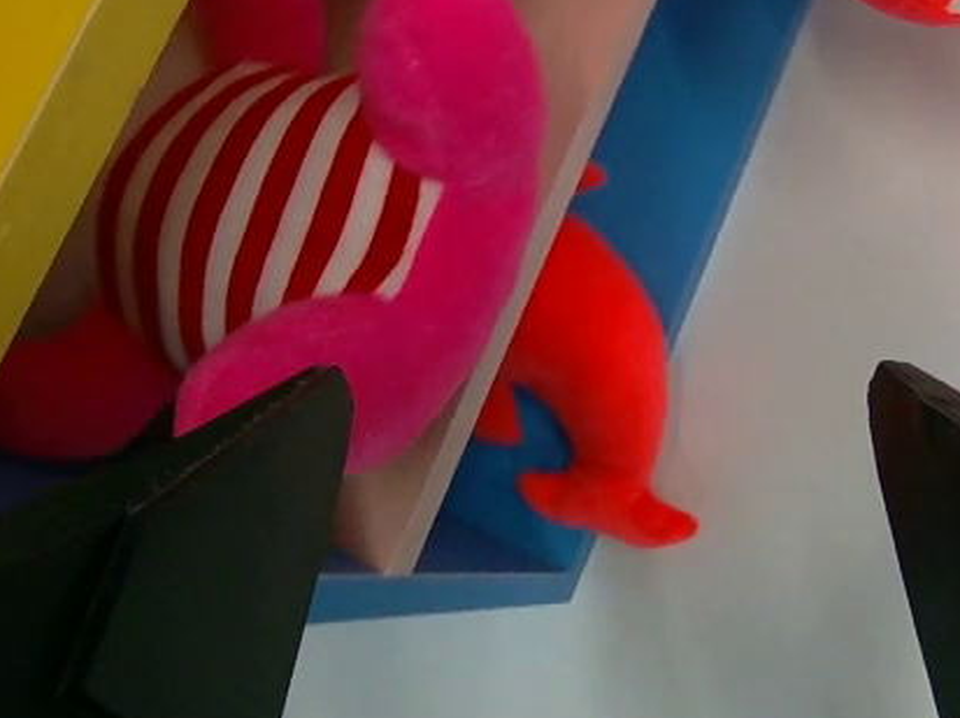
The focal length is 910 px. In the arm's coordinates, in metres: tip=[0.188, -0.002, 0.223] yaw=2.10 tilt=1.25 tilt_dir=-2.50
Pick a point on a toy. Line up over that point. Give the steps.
Toy: pixel (584, 352)
Going straight down, the gripper lands at: (797, 509)
Gap right in the image ≈ -0.059 m
Gap up in the image ≈ 0.048 m
Image right, in the arm's axes = (cos(yaw), sin(yaw)) = (cos(2.10), sin(2.10)) = (-0.505, 0.863)
Image up, in the arm's axes = (-sin(yaw), cos(yaw)) = (-0.863, -0.505)
Move = gap right × image right + gap up × image up = -0.059 × (-0.505, 0.863) + 0.048 × (-0.863, -0.505) = (-0.012, -0.075) m
Target = tip + move = (0.188, -0.002) + (-0.012, -0.075) = (0.176, -0.077) m
Distance to move = √((-0.012)² + (-0.075)²) = 0.076 m
Lined up already (within 0.02 m)? 0.076 ≥ 0.02, so no
